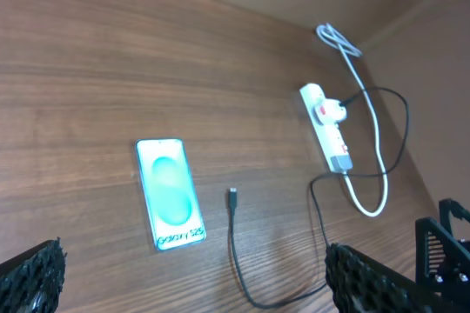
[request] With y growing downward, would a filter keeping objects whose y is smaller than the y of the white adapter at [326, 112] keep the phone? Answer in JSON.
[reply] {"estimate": "no"}
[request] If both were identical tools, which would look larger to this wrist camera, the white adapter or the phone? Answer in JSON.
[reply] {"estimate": "the phone"}
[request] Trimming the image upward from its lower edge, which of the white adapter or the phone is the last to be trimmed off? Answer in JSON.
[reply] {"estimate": "the white adapter"}
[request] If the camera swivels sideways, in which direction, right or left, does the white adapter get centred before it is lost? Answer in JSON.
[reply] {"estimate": "right"}
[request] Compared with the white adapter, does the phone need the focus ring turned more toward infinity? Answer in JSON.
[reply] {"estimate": "no"}
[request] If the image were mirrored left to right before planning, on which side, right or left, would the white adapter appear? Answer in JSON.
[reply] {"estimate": "left"}
